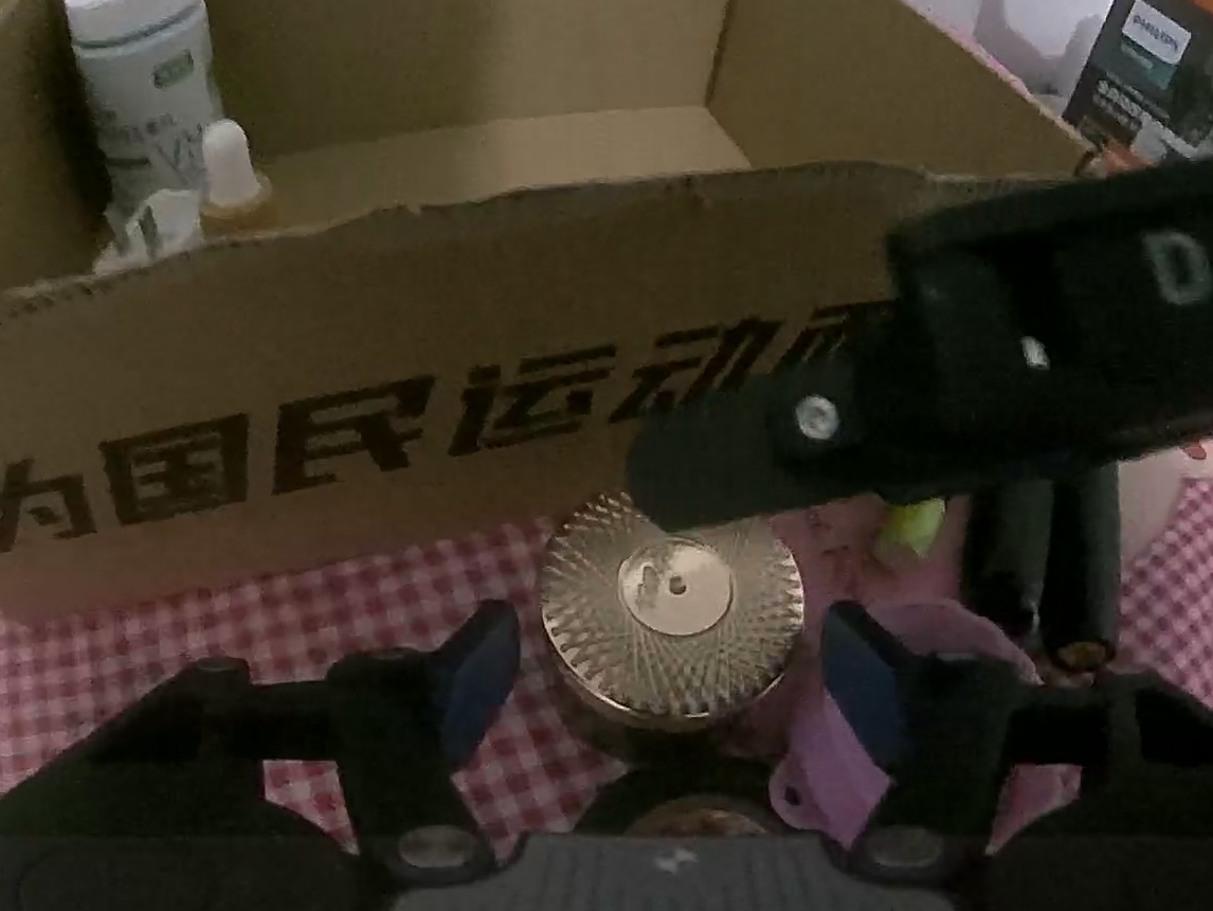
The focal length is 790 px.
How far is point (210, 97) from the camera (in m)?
0.241
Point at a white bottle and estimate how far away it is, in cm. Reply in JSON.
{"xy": [133, 17], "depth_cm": 19.0}
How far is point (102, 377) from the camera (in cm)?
11.8
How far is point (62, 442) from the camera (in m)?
0.124
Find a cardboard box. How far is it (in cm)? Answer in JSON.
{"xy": [527, 122], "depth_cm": 34.4}
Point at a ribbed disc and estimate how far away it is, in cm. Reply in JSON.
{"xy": [674, 628], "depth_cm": 15.7}
